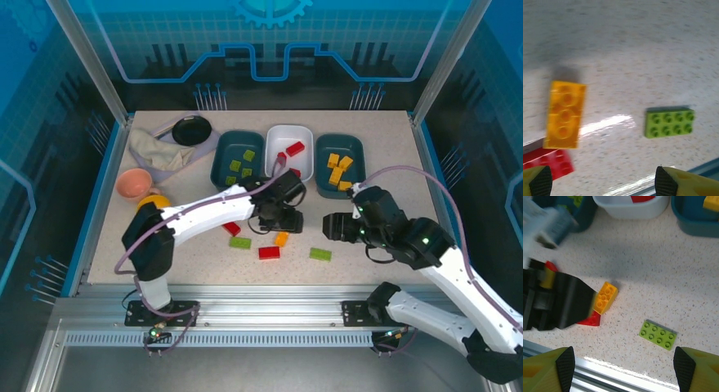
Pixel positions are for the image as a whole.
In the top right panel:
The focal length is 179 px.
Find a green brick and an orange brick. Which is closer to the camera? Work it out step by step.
Green brick: pixel (669, 122), depth ≈ 20.9 cm
Orange brick: pixel (564, 114), depth ≈ 16.4 cm
Depths: 16.4 < 20.9
Closer: orange brick
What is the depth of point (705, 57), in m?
0.213
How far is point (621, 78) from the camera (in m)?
0.192
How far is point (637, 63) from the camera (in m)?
0.192
